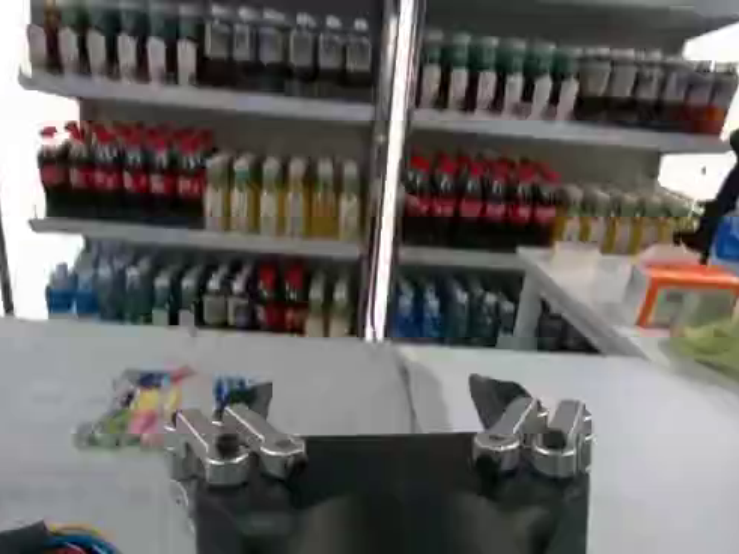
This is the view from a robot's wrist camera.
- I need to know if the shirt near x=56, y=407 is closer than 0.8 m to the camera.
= yep
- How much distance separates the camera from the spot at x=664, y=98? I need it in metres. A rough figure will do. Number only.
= 1.3
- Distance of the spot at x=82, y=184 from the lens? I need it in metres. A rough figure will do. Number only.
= 1.3
